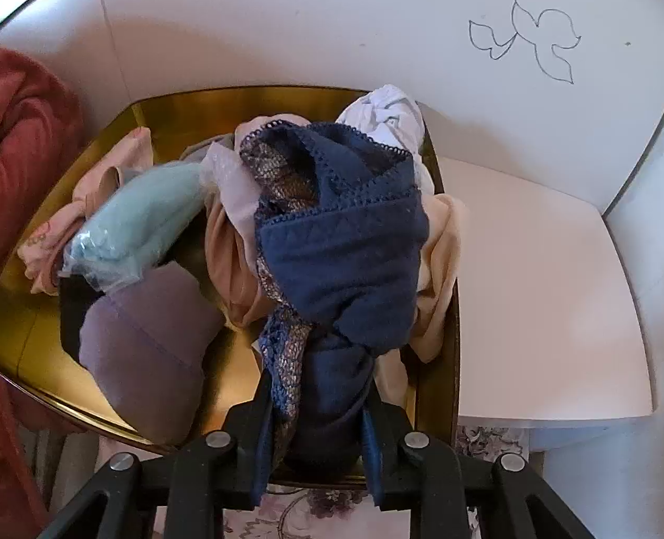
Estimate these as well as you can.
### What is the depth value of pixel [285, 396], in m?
0.092 m

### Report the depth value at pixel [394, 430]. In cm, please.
8.2 cm

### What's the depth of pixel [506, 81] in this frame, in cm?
20.8 cm

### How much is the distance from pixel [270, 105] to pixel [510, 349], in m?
0.272 m

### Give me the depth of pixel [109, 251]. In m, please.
0.123 m

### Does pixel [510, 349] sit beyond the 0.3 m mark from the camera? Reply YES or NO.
NO

